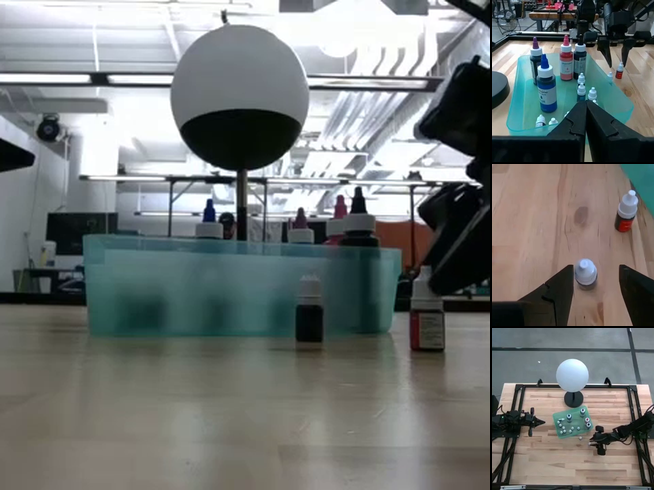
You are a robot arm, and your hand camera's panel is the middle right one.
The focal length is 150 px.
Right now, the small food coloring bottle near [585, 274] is 1.0 centimetres from the gripper tips.
